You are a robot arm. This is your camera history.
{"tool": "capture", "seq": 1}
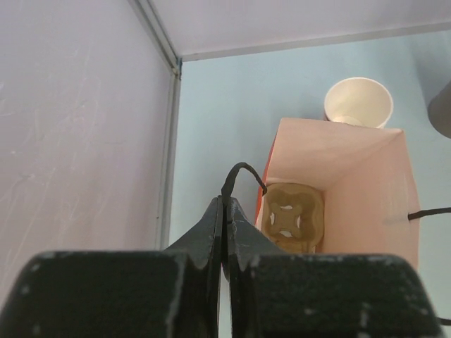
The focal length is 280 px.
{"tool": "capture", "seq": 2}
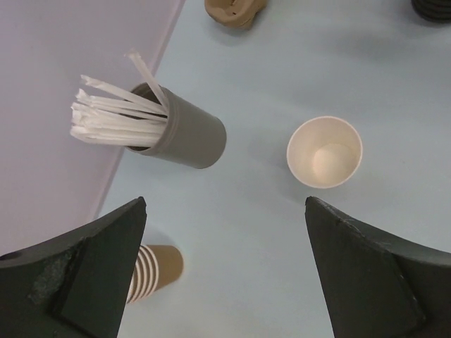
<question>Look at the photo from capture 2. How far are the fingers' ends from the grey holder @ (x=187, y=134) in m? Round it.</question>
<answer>Around 0.28 m.</answer>
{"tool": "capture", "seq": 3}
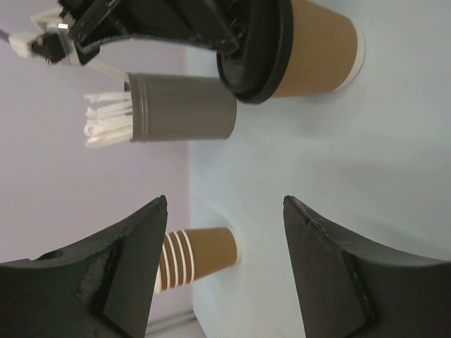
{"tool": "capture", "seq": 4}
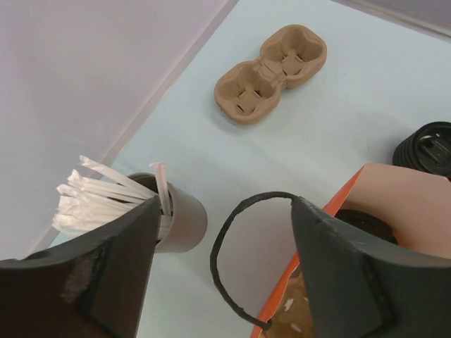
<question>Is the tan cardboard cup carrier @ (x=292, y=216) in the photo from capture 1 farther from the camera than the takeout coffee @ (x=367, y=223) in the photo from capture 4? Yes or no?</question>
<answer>Yes.</answer>
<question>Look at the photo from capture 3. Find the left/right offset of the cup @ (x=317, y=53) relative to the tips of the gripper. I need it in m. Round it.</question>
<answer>0.07 m to the right.</answer>
